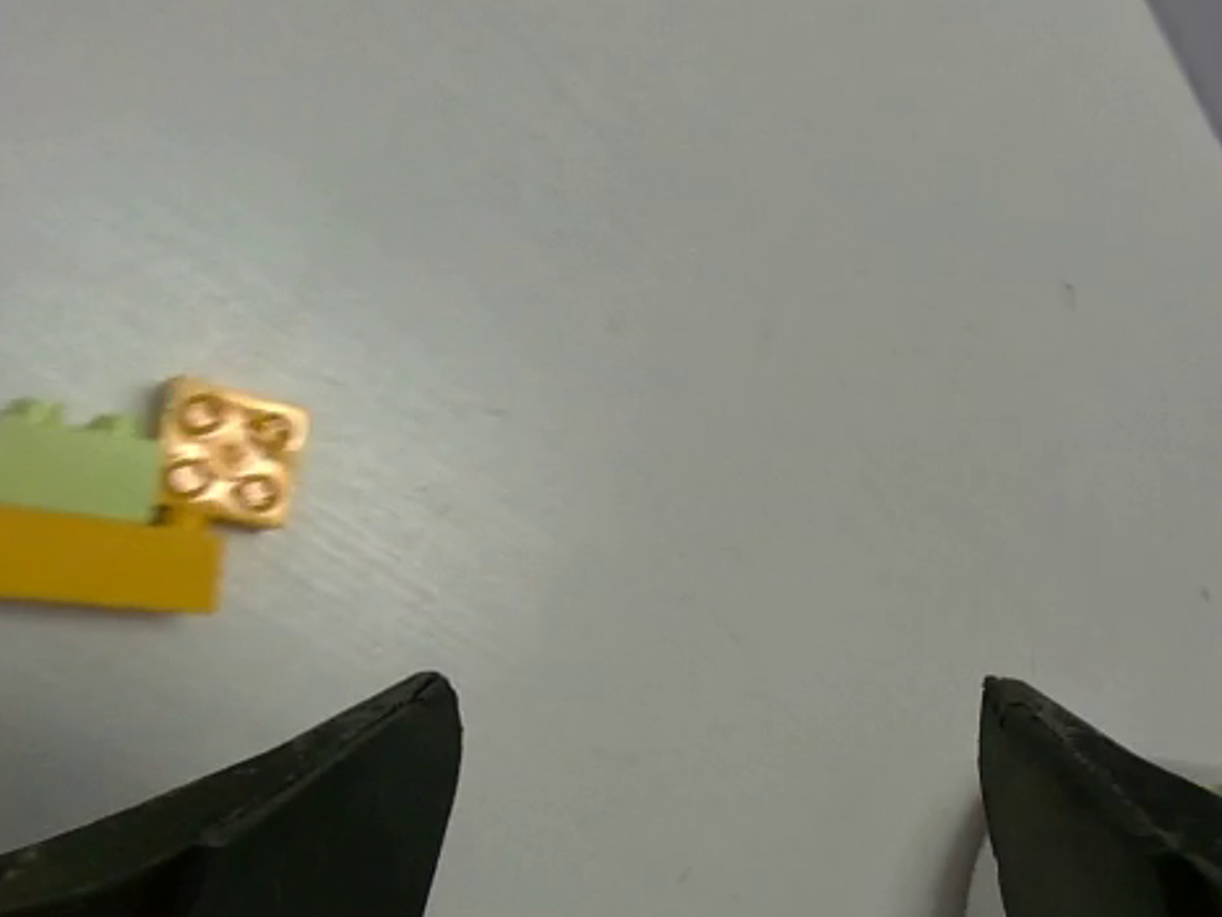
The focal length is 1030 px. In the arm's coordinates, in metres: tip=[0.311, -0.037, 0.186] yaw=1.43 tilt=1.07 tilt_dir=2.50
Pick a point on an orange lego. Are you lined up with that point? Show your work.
Orange lego: at (230, 444)
Going straight down, the gripper lands at: (316, 640)
Error right in the image: about -0.026 m
Error up in the image: about 0.051 m
Image right, in the arm's axes = (cos(yaw), sin(yaw)) = (cos(1.43), sin(1.43)) = (0.140, 0.990)
Image up, in the arm's axes = (-sin(yaw), cos(yaw)) = (-0.990, 0.140)
Move = error right * image right + error up * image up = -0.026 * (0.140, 0.990) + 0.051 * (-0.990, 0.140) = (-0.054, -0.019) m
Goal = tip + move = (0.311, -0.037) + (-0.054, -0.019) = (0.257, -0.056) m
Length of the move = sqrt((-0.054)^2 + (-0.019)^2) = 0.057 m
Lined up (within 0.02 m)? 0.057 >= 0.02, so no
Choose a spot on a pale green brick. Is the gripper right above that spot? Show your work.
Pale green brick: at (97, 470)
Going straight down, the gripper lands at: (316, 640)
Error right in the image: about -0.056 m
Error up in the image: about 0.041 m
Image right, in the arm's axes = (cos(yaw), sin(yaw)) = (cos(1.43), sin(1.43)) = (0.140, 0.990)
Image up, in the arm's axes = (-sin(yaw), cos(yaw)) = (-0.990, 0.140)
Move = error right * image right + error up * image up = -0.056 * (0.140, 0.990) + 0.041 * (-0.990, 0.140) = (-0.048, -0.050) m
Goal = tip + move = (0.311, -0.037) + (-0.048, -0.050) = (0.263, -0.087) m
Length of the move = sqrt((-0.048)^2 + (-0.050)^2) = 0.069 m
Lined up (within 0.02 m)? 0.069 >= 0.02, so no
